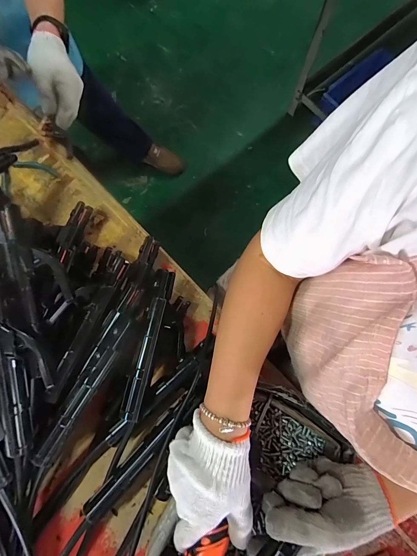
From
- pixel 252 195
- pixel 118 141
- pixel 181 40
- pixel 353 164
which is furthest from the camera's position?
pixel 181 40

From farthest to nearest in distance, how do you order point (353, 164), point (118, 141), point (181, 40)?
1. point (181, 40)
2. point (118, 141)
3. point (353, 164)

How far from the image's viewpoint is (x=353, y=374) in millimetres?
235

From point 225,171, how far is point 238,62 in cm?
67.7

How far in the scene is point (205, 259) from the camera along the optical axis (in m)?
1.264

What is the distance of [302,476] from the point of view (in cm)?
34.1

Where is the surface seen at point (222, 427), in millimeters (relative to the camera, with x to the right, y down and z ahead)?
(14, 150, 302)

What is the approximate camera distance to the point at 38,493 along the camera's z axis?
41.2 cm

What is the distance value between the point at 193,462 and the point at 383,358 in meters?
0.216

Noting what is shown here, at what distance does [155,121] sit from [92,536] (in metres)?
1.425

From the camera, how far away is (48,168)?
0.506 metres

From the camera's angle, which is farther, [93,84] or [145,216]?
[145,216]

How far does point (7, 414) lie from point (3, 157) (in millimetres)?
339

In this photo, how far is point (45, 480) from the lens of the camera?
42.0cm

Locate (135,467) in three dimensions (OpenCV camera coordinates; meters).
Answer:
(-0.090, 0.235, 0.374)

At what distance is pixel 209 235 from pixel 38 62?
34.37 inches

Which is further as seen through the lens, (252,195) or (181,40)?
(181,40)

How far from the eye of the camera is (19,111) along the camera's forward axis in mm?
540

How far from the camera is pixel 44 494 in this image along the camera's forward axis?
41.5cm

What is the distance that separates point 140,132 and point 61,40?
2.472 feet

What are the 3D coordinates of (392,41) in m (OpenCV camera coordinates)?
(0.785, -1.011, 1.285)

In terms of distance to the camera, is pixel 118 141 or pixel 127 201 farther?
pixel 127 201

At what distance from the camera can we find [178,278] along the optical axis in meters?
0.477
